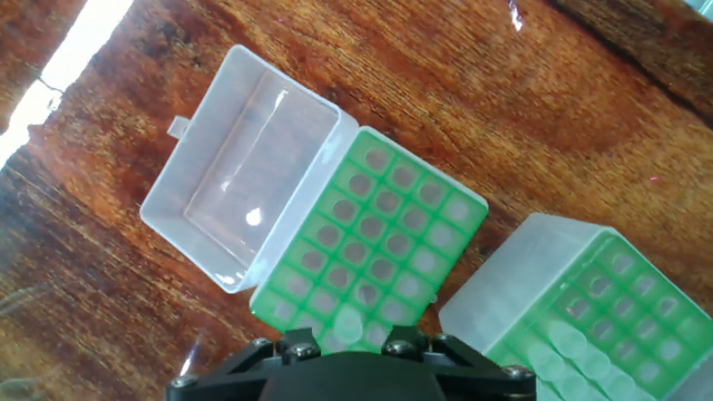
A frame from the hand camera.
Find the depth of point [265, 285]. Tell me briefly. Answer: Point [265, 285] lies at roughly 11 in from the camera.
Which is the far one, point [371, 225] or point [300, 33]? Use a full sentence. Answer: When point [371, 225] and point [300, 33] are compared by camera distance, the farther is point [300, 33].
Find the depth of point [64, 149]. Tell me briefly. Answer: Point [64, 149] lies at roughly 16 in from the camera.
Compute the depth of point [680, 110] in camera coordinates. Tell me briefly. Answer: The range from the camera to point [680, 110] is 16 in.
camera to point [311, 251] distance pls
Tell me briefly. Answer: Point [311, 251] sits 11 in from the camera.
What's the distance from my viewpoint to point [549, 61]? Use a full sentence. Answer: From the look of it, point [549, 61] is 15 in from the camera.
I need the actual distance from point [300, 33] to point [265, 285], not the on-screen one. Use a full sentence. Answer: In the real scene, point [300, 33] and point [265, 285] are separated by 8 in, point to point.
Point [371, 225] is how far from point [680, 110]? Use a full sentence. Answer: In the real scene, point [680, 110] and point [371, 225] are separated by 11 in, point to point.
